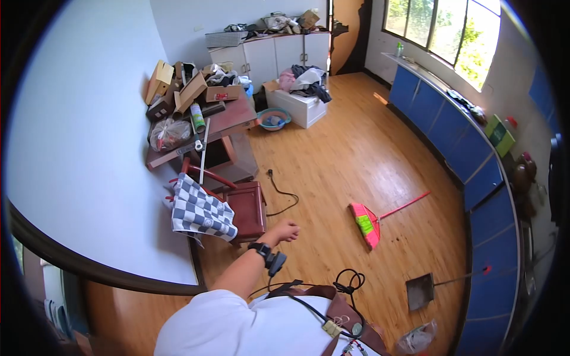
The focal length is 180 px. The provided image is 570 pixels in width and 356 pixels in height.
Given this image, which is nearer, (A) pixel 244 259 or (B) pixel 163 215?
(A) pixel 244 259

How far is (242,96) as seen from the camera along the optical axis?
1130 mm

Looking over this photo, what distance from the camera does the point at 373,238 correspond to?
3.867 feet

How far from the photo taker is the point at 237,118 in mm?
988

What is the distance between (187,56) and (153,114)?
1.091 m

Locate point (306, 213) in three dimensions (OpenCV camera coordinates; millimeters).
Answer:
(160, 264, 1390)

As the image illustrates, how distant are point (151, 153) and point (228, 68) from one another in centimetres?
125.6

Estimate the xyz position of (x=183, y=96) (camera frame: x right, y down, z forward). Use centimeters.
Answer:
(-71.9, -59.1, 104.4)

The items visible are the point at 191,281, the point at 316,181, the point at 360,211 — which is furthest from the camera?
the point at 316,181

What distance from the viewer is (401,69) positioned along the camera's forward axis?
58.87 inches

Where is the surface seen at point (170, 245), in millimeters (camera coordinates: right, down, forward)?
(-723, 415, 919)

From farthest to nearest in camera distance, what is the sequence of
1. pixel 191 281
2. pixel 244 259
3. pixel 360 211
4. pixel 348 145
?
1. pixel 348 145
2. pixel 360 211
3. pixel 191 281
4. pixel 244 259

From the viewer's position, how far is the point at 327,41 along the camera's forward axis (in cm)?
186.8

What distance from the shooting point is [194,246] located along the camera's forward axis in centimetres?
118.9

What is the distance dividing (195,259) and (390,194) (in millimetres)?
1664

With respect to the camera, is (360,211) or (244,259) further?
(360,211)

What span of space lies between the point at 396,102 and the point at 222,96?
1.945 m

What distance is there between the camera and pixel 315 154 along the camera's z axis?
5.562 ft

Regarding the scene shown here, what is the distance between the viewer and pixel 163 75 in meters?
0.946

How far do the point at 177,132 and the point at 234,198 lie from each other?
0.566 m

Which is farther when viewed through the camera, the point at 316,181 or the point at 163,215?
the point at 316,181

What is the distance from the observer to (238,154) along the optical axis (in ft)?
5.109

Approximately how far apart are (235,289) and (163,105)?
1.224 metres
